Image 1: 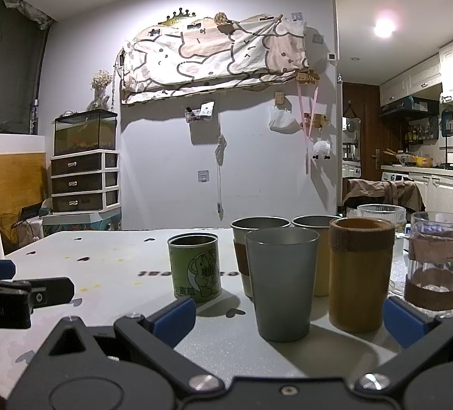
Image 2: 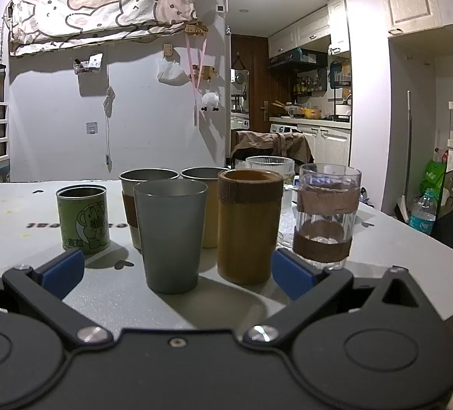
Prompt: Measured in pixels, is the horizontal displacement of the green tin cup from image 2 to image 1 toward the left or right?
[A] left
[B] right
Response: B

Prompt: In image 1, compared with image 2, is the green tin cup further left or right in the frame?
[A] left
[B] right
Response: B

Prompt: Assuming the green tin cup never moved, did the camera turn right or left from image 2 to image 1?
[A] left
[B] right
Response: A

